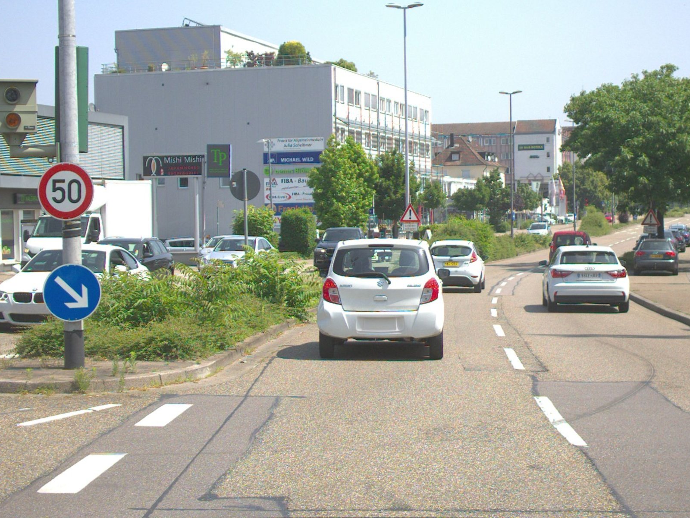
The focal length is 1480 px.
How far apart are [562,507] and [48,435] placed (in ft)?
14.9

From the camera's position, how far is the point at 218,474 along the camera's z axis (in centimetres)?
973

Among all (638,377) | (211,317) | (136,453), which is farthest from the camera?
(211,317)

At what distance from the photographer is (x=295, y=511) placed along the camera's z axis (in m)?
8.44

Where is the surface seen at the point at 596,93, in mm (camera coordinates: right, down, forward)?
(12470, -8134, 73109)

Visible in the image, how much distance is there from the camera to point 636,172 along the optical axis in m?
61.8

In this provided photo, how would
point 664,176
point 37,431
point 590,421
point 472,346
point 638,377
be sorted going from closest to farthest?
point 37,431
point 590,421
point 638,377
point 472,346
point 664,176

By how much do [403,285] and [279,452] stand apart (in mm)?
7453

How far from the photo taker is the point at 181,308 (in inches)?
750

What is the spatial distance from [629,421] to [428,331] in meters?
5.38

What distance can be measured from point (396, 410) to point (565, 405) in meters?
1.66

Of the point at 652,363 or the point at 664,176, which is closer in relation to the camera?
the point at 652,363

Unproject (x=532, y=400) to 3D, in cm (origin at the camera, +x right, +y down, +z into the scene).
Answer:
(181, 136, 1429)

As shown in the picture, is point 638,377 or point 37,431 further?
point 638,377

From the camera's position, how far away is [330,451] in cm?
1077

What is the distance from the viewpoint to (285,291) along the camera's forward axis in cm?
2650

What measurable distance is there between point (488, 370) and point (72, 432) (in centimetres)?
711

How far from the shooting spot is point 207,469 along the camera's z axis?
32.6ft

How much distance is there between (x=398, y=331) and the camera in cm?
1779

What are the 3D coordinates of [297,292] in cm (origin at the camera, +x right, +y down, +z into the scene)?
(-83, 59, 2605)

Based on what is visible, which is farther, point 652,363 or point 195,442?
point 652,363

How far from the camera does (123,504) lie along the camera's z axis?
339 inches

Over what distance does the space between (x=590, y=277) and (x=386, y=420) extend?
18.1 metres
